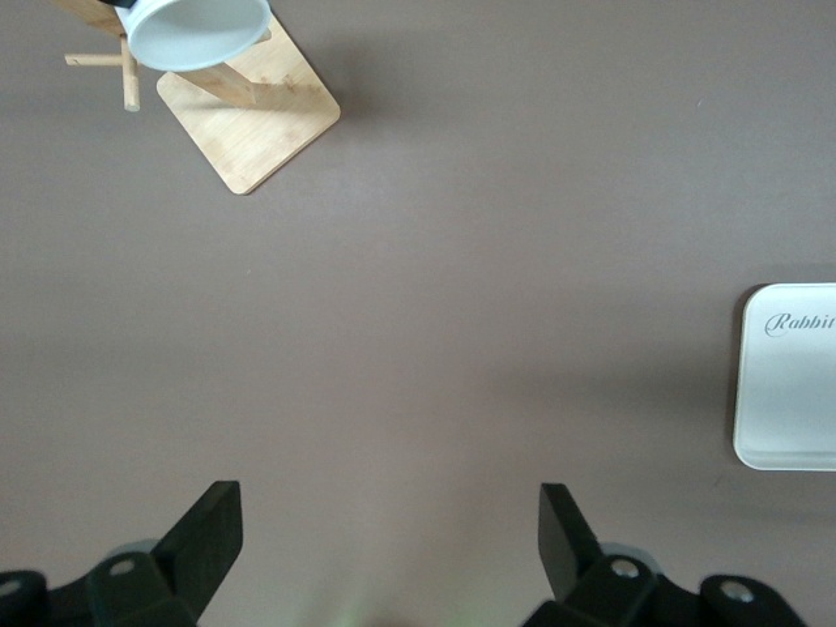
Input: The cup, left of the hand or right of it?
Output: left
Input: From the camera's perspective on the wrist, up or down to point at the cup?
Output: up
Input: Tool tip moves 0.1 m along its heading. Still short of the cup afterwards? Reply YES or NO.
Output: YES
